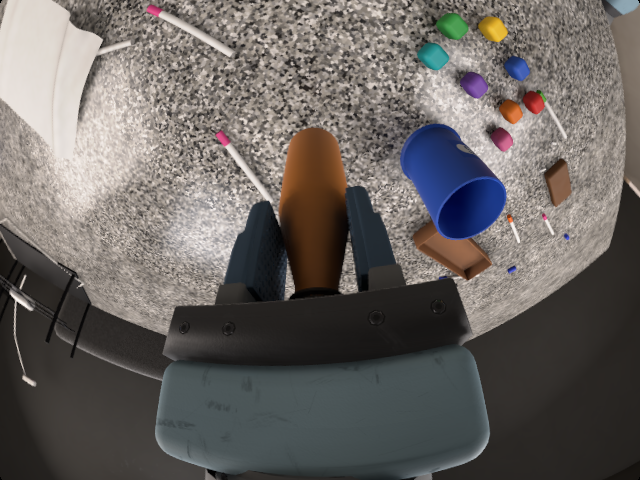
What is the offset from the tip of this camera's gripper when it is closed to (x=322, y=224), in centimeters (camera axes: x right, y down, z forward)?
(0.5, 0.3, -1.7)

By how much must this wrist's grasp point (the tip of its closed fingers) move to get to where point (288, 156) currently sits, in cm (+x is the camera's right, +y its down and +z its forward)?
(-2.0, -5.1, 3.7)

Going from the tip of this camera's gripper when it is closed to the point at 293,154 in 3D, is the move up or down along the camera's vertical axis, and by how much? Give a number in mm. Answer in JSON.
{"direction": "up", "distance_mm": 49}

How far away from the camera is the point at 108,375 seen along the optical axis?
116.6 centimetres

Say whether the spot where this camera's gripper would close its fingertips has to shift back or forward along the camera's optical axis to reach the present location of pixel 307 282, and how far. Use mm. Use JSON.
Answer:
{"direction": "back", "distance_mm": 31}

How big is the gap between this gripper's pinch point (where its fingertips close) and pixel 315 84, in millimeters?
216

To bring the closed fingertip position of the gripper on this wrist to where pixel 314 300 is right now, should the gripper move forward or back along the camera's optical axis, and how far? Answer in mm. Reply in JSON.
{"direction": "back", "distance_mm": 63}

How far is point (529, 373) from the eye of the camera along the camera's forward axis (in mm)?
1405

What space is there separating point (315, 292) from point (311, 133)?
0.427 ft

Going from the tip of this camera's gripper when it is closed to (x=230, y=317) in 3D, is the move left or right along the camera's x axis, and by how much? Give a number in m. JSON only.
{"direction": "left", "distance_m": 0.024}

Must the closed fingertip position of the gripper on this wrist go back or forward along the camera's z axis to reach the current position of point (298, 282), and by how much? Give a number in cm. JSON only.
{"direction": "back", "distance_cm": 2.7}

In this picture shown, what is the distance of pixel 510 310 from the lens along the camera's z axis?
908 millimetres

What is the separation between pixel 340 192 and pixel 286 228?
0.117 ft

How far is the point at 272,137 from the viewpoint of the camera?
303mm

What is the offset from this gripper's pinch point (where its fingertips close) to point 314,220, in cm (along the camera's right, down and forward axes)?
(0.1, 0.1, -1.6)

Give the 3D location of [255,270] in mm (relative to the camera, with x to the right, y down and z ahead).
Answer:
(-25, 12, 89)

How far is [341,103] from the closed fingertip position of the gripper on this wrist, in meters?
0.217

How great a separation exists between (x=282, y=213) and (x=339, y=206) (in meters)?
0.031

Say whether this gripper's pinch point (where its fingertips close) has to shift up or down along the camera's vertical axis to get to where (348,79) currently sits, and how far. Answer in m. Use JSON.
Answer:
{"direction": "up", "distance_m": 0.185}

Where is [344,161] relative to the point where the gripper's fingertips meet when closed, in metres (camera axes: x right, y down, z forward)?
(0.039, -0.104, 0.206)
